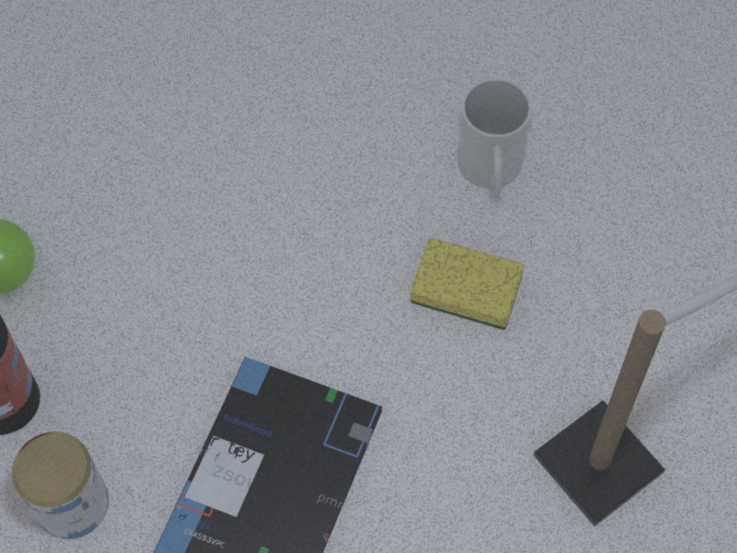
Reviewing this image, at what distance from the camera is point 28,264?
1579 millimetres

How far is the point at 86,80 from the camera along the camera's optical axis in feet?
5.688

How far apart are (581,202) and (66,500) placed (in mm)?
640

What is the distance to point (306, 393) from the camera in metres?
1.549

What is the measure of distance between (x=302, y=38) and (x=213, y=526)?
591mm

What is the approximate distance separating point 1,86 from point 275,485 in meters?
0.580

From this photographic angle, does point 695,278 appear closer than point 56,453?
No

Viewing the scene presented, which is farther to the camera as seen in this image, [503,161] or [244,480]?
[503,161]

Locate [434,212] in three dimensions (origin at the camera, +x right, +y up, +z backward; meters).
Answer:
(0.072, 0.070, -1.654)

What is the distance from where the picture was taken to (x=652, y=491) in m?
1.511

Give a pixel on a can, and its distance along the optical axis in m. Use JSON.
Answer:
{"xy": [61, 485], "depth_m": 1.404}

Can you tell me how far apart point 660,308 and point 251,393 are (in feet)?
1.440

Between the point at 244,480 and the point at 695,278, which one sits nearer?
the point at 244,480

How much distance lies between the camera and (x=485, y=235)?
164.1cm

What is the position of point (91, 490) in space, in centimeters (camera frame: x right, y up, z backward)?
(-26.0, -20.2, -143.1)

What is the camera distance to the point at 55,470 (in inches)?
55.55

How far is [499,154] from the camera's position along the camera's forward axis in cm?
157.7

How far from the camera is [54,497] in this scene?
4.591ft
